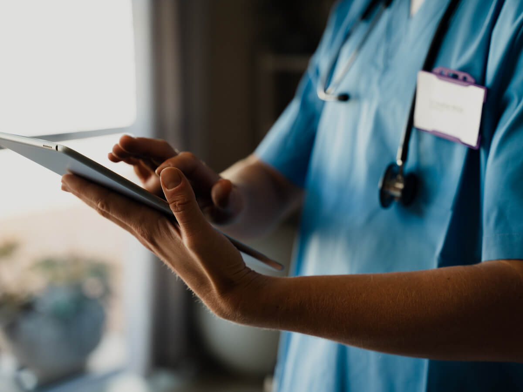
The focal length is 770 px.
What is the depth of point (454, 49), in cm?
81.4
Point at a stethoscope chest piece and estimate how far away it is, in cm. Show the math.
Position in the image: (397, 186)
Edges: (387, 207), (402, 167)
Apparent size = √((402 - 387)² + (207 - 167)²) = 43 px
True size ≈ 4.6 cm
Distance from the camera = focal length · true size / apparent size = 770 · 4.6 / 43 = 82.4 cm
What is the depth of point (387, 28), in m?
0.93
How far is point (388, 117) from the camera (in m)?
0.88
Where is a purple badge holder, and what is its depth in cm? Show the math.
Position in the image: (460, 81)
Edges: (454, 70), (457, 142)
Apparent size = √((457 - 454)² + (142 - 70)²) = 72 px
True size ≈ 7.5 cm
Distance from the camera = focal length · true size / apparent size = 770 · 7.5 / 72 = 80.2 cm
